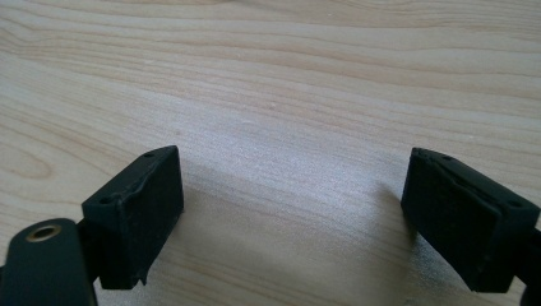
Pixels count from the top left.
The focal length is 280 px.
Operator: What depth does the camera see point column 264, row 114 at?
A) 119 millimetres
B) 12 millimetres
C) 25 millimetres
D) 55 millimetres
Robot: A) 119 millimetres
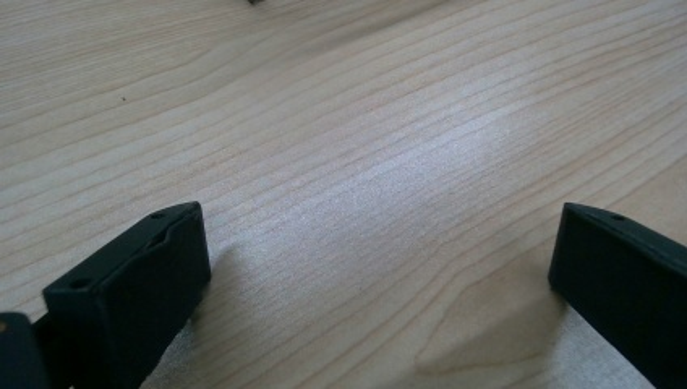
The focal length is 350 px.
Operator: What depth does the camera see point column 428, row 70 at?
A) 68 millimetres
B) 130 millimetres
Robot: B) 130 millimetres
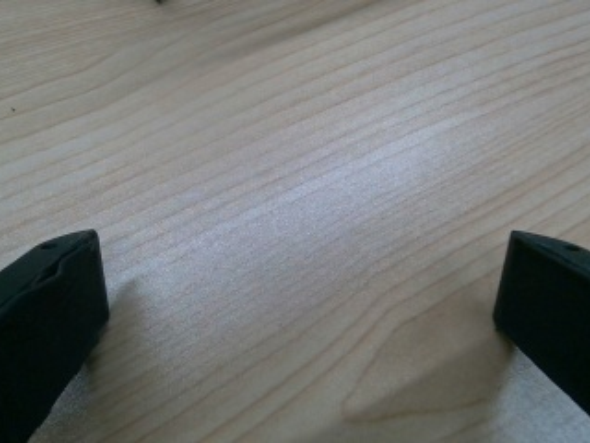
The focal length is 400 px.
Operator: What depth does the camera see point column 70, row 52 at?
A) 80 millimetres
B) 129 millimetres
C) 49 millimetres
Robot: B) 129 millimetres
